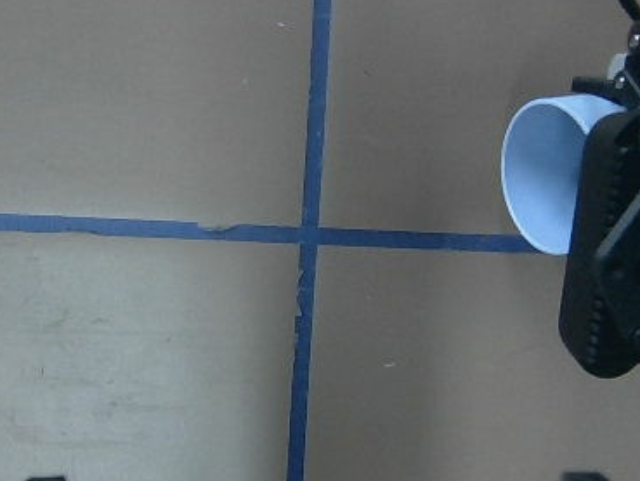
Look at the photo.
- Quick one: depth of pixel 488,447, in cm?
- 48.5 centimetres from the camera.
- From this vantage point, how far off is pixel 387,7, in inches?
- Around 18.1 inches.
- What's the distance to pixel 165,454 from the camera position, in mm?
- About 468 millimetres.
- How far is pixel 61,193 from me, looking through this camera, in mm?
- 450 millimetres from the camera.
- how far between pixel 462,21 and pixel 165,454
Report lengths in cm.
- Estimated: 29.8 centimetres.
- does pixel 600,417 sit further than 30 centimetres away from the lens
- yes
